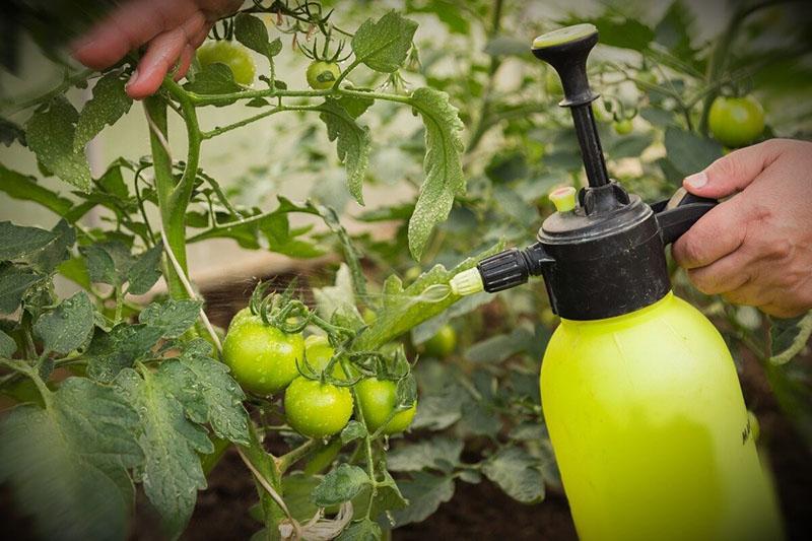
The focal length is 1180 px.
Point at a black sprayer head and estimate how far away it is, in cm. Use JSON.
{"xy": [593, 221], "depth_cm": 69.2}
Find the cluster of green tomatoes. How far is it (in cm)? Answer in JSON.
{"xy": [309, 375], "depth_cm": 71.1}
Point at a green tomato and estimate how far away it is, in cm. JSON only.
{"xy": [262, 355], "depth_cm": 70.2}
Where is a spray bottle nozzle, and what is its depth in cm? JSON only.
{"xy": [501, 271], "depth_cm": 71.3}
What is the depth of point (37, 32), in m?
0.660
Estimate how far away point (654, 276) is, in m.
0.703
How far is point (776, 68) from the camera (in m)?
0.983
